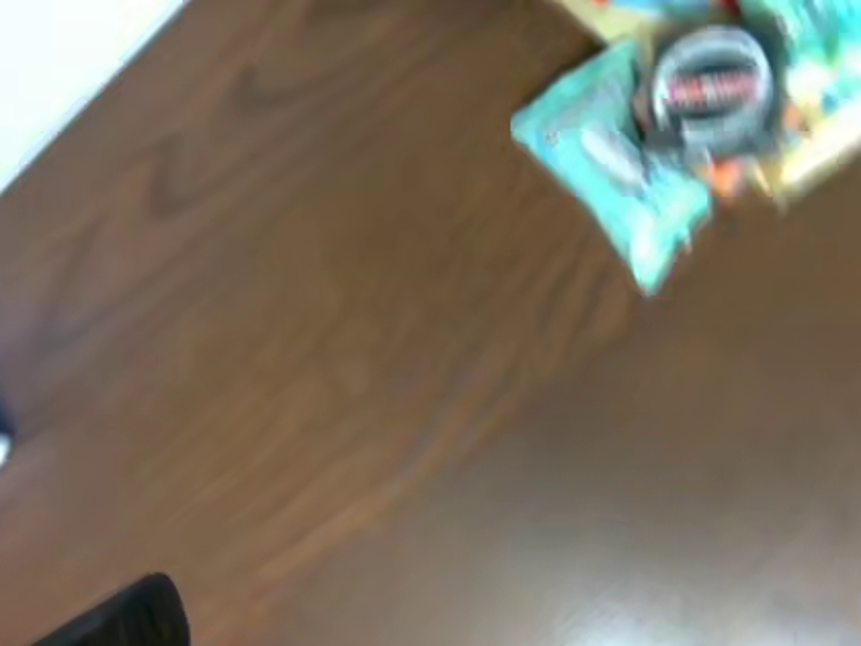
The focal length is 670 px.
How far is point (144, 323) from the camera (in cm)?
45.9
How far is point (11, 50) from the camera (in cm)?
38.8
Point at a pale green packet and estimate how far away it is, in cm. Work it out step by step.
Pixel: (644, 197)
Edges: (565, 77), (691, 230)
Apparent size = sqrt((691 - 565)^2 + (230 - 77)^2) = 198 px
Real size ≈ 11.2 cm
Depth = focal length * real size / apparent size = 670 * 11.2 / 198 = 37.9 cm
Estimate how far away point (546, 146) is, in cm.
38.0
